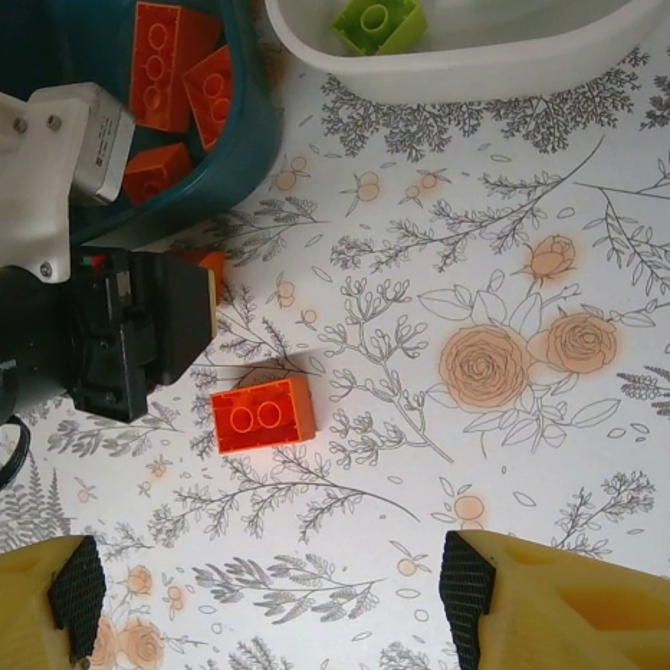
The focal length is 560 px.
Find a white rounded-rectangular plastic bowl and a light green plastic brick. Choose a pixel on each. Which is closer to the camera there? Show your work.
White rounded-rectangular plastic bowl: at (483, 49), depth ≈ 20.1 cm
Light green plastic brick: at (378, 28), depth ≈ 27.2 cm
Depths: 20.1 < 27.2
Answer: white rounded-rectangular plastic bowl
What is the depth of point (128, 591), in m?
0.343
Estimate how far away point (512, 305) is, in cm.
25.3
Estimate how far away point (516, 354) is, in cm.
25.1
